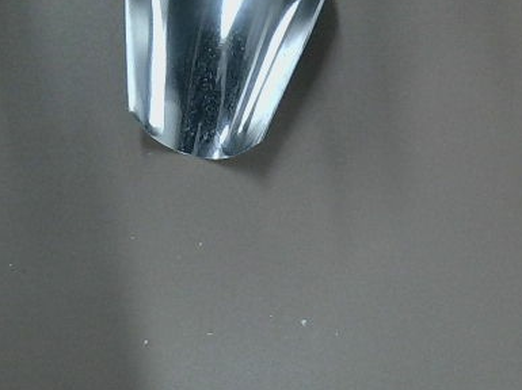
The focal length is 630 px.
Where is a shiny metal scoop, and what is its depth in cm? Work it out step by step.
Pixel: (225, 53)
Edge pixels: (126, 60), (298, 60)
Span in the image = 298 - 126 = 172 px
Real span ~ 8.3 cm
Depth = focal length * real span / span in the image = 630 * 8.3 / 172 = 30.4 cm
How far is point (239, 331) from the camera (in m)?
0.335
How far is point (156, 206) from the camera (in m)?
0.328
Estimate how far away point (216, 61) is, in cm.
30.0
